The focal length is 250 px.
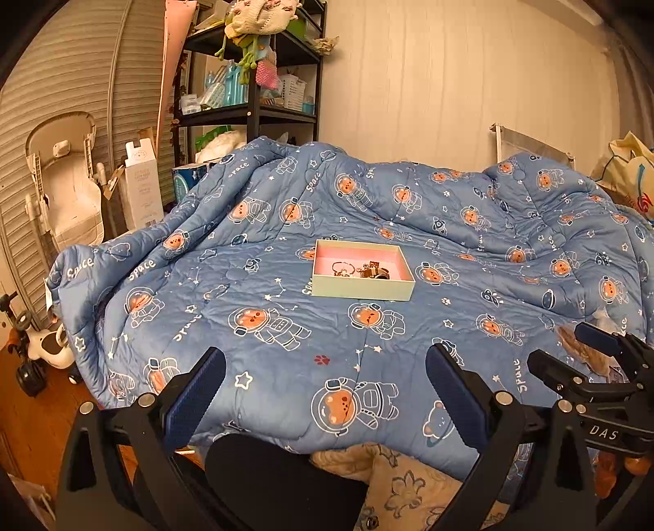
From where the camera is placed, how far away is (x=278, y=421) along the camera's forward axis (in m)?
0.26

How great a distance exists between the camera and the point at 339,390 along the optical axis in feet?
0.96

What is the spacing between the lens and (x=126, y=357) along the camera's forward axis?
1.010 feet

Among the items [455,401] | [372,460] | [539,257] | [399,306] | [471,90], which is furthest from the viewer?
[471,90]

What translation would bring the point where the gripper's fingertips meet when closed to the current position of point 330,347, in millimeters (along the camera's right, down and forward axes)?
(7, 73, 232)

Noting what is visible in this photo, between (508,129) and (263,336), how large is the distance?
161.5 centimetres

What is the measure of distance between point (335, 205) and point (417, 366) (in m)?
0.55

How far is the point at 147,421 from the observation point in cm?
5.2

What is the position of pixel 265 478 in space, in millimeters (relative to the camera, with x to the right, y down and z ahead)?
(-72, 241, 217)

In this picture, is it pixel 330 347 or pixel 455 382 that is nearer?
pixel 455 382

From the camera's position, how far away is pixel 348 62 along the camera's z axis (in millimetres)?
1187

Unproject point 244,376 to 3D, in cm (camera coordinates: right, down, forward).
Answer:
(-10.8, 13.4, 30.0)

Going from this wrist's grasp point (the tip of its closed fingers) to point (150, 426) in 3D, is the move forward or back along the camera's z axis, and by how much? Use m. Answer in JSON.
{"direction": "back", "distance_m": 0.080}

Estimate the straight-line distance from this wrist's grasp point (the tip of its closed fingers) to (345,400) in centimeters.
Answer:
19.4

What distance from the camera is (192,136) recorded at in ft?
5.58

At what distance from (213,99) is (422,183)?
0.98 metres

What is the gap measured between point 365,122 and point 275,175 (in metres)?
1.09

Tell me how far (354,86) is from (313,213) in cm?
119.7

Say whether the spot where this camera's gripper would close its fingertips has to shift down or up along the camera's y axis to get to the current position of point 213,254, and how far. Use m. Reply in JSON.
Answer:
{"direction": "up", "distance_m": 0.088}

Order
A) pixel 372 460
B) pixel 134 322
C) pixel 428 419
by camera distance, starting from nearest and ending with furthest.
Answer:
pixel 372 460 → pixel 428 419 → pixel 134 322

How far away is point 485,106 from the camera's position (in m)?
1.05

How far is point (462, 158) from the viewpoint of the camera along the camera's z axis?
1.29 m

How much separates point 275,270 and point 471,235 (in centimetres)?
62.2

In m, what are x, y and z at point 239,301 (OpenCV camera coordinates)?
(-0.158, 0.048, 0.440)

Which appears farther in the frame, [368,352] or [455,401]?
[368,352]

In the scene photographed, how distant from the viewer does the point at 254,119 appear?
2.673 ft

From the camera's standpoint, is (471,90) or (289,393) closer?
(289,393)
